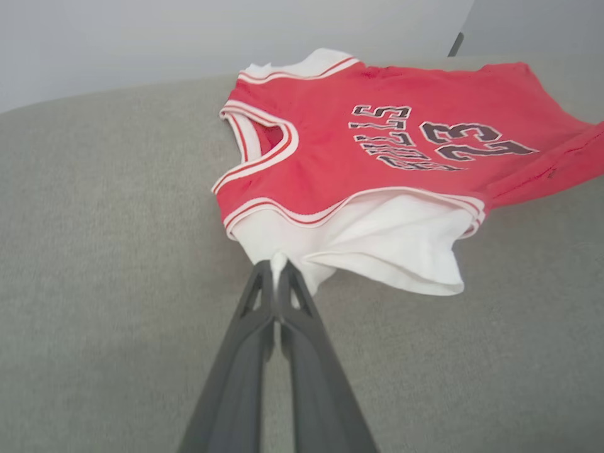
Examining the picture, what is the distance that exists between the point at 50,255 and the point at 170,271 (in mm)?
111

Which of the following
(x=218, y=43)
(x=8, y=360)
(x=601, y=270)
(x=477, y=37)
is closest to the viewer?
(x=8, y=360)

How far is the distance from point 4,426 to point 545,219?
0.500 meters

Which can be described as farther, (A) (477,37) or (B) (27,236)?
(A) (477,37)

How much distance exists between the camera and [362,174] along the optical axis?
27.0 cm

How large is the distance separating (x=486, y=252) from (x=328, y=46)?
0.536m

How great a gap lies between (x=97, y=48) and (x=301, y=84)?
41.0cm

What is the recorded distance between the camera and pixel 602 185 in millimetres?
357

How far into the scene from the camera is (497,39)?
33.01 inches

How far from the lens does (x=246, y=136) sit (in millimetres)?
333

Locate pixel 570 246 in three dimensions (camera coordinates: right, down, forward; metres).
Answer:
(0.263, 0.020, 0.313)

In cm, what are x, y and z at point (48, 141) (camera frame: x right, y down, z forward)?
(-29.1, -9.7, 32.8)

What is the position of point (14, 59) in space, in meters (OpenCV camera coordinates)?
(-0.506, -0.295, 0.482)

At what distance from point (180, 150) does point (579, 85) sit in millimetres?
588

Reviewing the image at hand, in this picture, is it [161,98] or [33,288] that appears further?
[161,98]

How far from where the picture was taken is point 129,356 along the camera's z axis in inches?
9.02

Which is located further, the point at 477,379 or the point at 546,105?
the point at 546,105

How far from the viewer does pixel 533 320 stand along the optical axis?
0.279 meters

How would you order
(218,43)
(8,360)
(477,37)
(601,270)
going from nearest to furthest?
(8,360) → (601,270) → (218,43) → (477,37)

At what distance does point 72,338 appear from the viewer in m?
0.229

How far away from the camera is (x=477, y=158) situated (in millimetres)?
310

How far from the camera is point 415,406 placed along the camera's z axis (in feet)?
0.798

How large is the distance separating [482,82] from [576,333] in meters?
0.321
